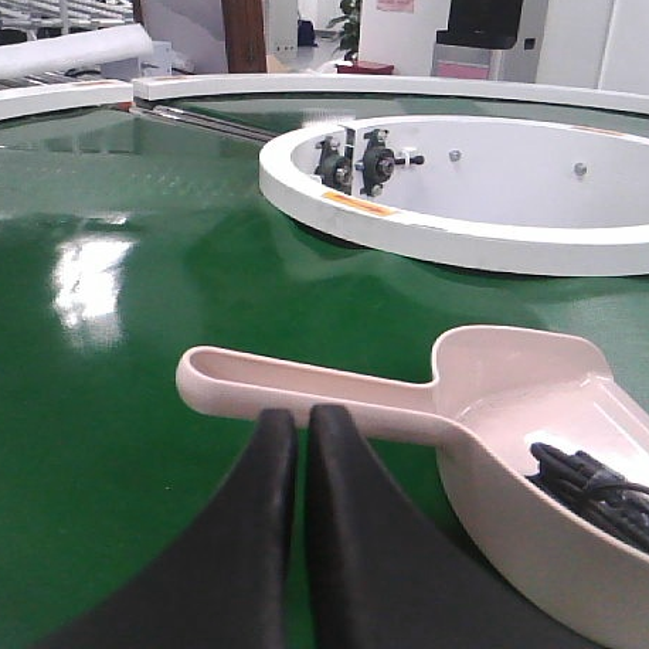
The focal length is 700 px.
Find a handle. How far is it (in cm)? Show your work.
Location: (223, 383)
Edge pixels: (176, 374), (452, 422)
Size in pixels = sqrt((452 - 176)^2 + (422 - 374)^2) = 280 px
True size ≈ 11.9 cm
Depth = focal length * true size / size in pixels = 700 * 11.9 / 280 = 29.8 cm
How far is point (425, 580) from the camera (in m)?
0.068
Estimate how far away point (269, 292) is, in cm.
57.5
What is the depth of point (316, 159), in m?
0.976
